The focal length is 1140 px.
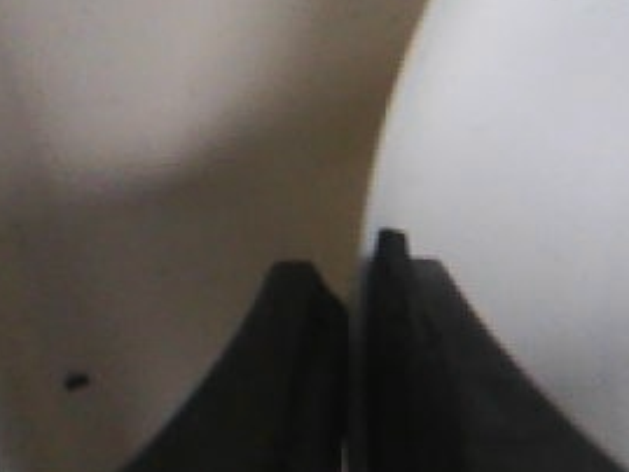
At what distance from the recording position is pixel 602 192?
0.541 feet

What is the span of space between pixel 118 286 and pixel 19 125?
0.023m

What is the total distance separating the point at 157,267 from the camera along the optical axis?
5.76 inches

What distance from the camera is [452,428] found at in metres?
0.088

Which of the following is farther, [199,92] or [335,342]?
[199,92]

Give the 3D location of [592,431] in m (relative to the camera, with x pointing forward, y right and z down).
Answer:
(0.166, 0.039, 0.027)

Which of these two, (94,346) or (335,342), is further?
(94,346)

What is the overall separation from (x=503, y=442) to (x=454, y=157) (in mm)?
76

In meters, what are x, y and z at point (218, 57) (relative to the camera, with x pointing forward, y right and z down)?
(0.148, -0.013, -0.023)

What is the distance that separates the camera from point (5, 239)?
140 mm

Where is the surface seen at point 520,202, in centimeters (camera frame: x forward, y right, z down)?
(16.0, 2.9, -0.5)

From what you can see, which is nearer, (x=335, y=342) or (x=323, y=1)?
(x=335, y=342)

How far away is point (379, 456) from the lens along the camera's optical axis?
0.115 metres

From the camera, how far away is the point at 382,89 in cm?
15.6

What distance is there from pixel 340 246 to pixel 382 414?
0.134 feet

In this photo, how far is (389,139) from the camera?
5.95 inches

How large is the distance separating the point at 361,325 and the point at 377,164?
0.030 meters

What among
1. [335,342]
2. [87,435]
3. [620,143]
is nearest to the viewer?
[335,342]

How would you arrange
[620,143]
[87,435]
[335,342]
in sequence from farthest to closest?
[620,143] > [87,435] > [335,342]

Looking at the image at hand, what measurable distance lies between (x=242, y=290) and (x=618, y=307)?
5.5 centimetres

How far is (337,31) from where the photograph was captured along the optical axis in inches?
6.04

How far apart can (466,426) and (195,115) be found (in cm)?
7.2

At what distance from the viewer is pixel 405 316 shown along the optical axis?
11.2 cm
